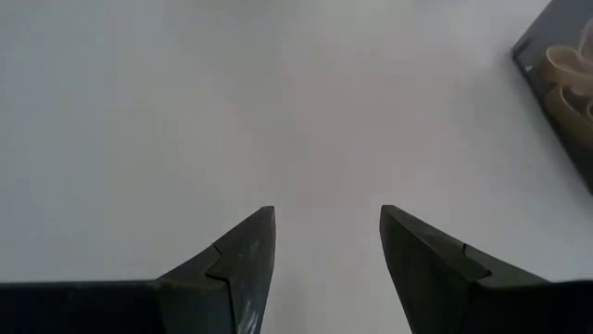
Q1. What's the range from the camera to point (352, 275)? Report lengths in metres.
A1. Approximately 0.198 m

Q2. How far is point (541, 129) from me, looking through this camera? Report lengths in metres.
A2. Approximately 0.264 m

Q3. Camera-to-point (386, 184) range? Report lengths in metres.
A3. Approximately 0.227 m

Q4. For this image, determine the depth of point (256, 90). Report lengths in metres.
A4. Approximately 0.248 m

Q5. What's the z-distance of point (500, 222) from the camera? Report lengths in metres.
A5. Approximately 0.224 m

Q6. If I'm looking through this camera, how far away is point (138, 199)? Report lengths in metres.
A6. Approximately 0.203 m

